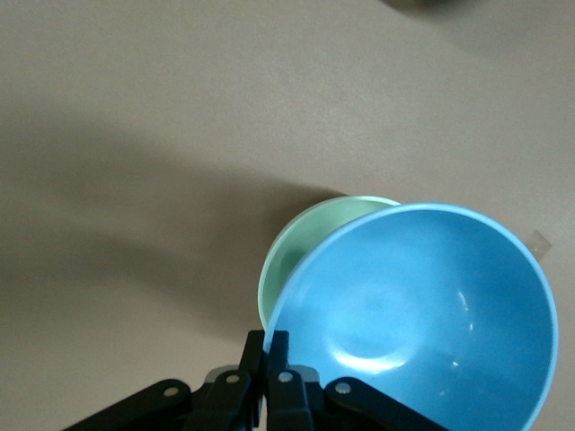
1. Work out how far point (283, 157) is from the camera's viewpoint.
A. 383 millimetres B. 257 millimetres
B
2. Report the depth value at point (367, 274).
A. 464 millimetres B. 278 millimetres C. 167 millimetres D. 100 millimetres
C
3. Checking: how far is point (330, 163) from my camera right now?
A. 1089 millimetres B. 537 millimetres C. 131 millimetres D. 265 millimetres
D
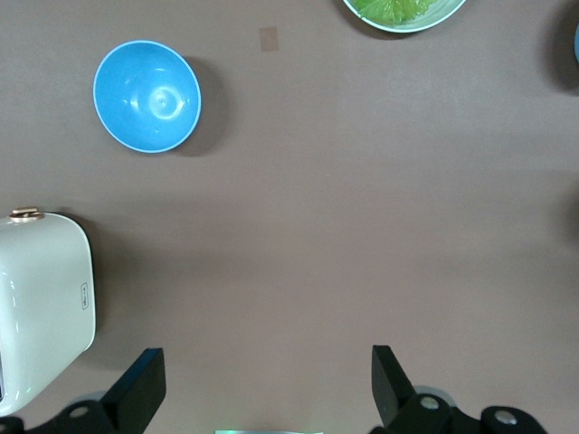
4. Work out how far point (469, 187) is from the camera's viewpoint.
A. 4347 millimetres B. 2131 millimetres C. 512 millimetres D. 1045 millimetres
C
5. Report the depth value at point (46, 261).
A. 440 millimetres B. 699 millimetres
A
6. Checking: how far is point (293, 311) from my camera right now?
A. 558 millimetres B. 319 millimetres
A
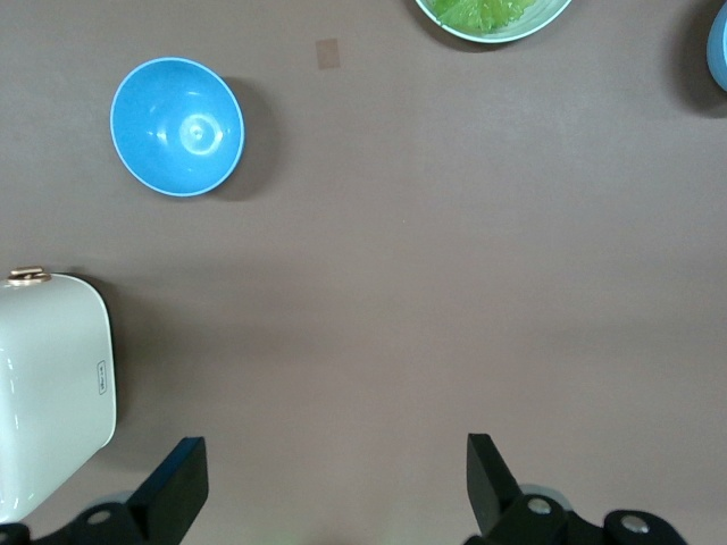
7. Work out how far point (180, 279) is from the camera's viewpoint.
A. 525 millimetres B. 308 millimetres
A
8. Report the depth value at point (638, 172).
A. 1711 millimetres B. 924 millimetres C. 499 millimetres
C
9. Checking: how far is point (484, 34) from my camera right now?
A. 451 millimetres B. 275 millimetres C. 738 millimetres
A
